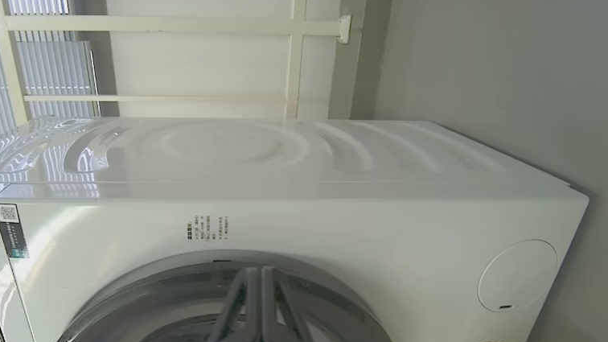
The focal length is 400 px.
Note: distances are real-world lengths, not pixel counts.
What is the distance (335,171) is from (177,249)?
0.664ft

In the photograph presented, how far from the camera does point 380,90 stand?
36.91 inches

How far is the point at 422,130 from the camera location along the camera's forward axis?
66.2 cm

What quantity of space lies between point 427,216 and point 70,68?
0.83 m

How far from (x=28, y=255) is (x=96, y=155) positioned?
15.4cm

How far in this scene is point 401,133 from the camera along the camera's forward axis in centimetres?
63.8

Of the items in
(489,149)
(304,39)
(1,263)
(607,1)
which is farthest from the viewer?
(304,39)

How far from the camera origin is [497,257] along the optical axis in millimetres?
476

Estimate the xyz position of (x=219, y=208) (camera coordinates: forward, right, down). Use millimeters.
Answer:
(390, -84, 38)

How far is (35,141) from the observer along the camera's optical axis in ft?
1.69

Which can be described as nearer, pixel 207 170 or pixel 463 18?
pixel 207 170

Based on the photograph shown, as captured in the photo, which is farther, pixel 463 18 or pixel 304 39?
pixel 304 39

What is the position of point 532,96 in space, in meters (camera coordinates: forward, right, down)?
(0.578, 0.300, -0.096)

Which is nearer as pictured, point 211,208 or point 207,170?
point 211,208

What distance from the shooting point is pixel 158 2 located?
867 mm

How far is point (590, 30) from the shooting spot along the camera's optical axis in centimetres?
49.8

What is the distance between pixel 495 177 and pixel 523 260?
0.10m

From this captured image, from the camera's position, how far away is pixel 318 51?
945 mm

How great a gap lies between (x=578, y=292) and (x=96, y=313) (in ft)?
1.84

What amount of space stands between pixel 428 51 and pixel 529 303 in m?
0.49

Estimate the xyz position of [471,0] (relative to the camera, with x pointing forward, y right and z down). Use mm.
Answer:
(695, 263, -269)

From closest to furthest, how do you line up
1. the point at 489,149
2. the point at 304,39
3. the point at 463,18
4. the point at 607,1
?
the point at 607,1, the point at 489,149, the point at 463,18, the point at 304,39

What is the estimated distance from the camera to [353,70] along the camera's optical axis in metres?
0.90
